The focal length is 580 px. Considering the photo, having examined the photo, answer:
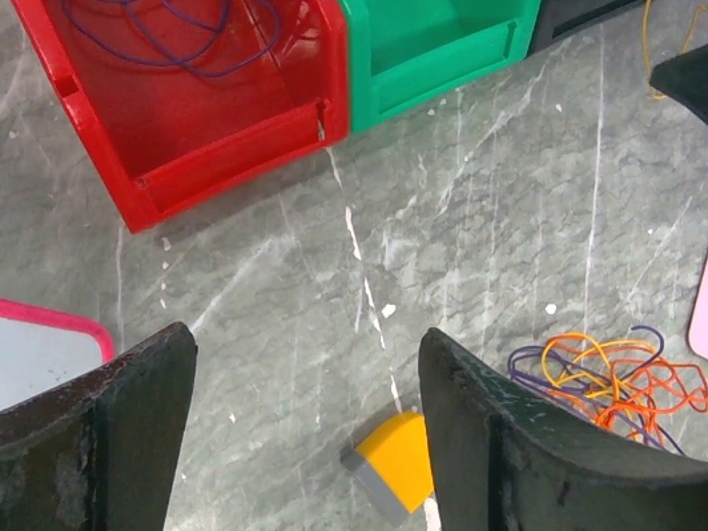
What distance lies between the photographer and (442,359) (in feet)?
0.392

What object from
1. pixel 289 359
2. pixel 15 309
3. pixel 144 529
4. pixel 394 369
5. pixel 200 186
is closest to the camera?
pixel 144 529

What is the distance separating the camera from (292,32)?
0.906ft

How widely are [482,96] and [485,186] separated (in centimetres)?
5.7

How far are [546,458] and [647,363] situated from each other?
36.8cm

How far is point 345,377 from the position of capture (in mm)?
324

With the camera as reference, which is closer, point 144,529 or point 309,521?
point 144,529

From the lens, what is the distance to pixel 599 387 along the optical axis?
0.380 m

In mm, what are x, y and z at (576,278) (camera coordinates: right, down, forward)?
(145, 9, 380)

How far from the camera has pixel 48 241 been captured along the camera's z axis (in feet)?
0.903

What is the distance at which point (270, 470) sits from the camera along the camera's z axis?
0.308m

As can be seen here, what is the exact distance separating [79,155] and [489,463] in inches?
10.45

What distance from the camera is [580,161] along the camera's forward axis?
385 mm

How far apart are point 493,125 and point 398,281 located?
117 millimetres

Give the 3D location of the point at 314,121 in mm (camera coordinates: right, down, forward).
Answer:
(-19, -70, 281)

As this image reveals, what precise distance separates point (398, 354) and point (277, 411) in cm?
7.7

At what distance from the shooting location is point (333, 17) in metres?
0.244

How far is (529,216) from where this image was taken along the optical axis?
1.213ft

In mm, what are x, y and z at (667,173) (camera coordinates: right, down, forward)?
(219, -64, 410)

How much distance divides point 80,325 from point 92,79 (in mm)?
132

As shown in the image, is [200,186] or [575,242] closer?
[200,186]

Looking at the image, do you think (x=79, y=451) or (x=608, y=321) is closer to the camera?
(x=79, y=451)

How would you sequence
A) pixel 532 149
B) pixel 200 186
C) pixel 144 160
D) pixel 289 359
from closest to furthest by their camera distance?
pixel 200 186
pixel 144 160
pixel 289 359
pixel 532 149
